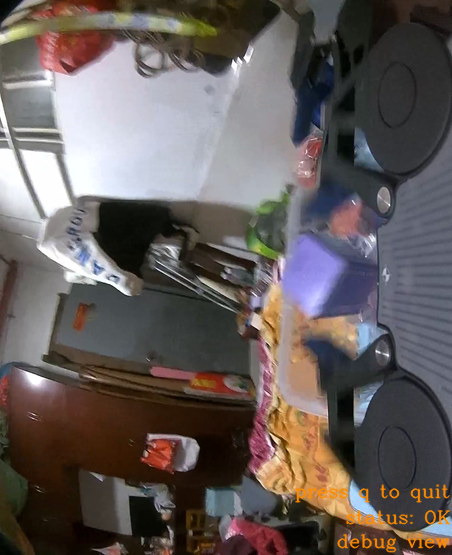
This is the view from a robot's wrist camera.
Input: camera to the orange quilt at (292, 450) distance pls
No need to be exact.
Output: 0.8 metres
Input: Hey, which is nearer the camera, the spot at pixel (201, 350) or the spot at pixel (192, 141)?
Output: the spot at pixel (192, 141)
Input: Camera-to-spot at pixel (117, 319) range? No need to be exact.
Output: 2.4 metres
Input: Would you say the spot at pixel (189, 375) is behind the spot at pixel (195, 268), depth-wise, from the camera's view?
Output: yes
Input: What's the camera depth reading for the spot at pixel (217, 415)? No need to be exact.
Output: 2.1 metres
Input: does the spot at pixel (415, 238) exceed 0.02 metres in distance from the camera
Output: yes
